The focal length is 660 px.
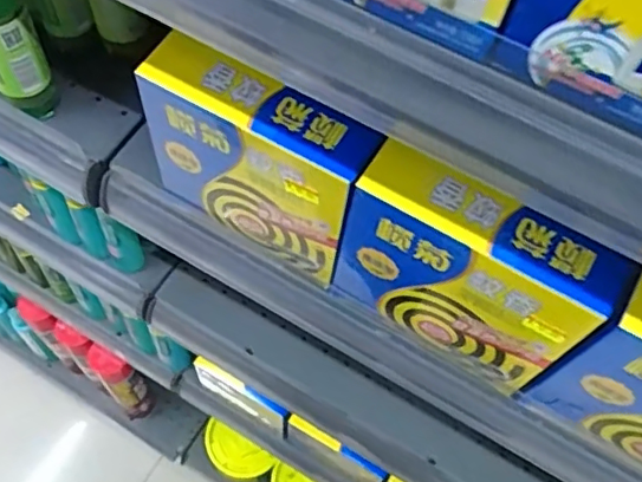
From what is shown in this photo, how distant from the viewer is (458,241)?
329 mm

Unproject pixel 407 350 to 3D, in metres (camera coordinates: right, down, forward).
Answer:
(0.057, 0.074, 0.445)

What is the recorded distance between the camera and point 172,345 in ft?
2.970

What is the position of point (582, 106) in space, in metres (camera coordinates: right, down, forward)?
(0.084, -0.043, 0.226)

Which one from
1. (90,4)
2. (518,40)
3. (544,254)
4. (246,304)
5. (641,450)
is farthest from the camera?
(246,304)

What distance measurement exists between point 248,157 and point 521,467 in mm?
441

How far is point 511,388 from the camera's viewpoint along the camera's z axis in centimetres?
41.1

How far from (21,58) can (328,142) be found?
235 millimetres

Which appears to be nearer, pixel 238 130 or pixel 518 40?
pixel 518 40

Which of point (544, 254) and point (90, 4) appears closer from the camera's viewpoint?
point (544, 254)

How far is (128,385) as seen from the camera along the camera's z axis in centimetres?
105.4

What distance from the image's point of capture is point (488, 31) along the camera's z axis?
0.224 metres

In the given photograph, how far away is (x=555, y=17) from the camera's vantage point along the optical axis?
0.207 meters

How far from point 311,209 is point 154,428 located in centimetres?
99.0

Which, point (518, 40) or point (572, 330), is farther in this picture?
point (572, 330)

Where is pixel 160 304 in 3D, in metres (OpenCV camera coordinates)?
(-0.170, 0.067, 0.687)

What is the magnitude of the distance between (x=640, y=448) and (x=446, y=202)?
0.192 m

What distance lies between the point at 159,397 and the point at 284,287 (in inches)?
33.51

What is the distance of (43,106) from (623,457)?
1.501 feet

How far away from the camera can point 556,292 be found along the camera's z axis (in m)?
0.318

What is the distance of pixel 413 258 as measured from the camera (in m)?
0.355

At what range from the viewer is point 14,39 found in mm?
427

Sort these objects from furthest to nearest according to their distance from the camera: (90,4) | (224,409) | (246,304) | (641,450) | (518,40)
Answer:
1. (224,409)
2. (246,304)
3. (90,4)
4. (641,450)
5. (518,40)
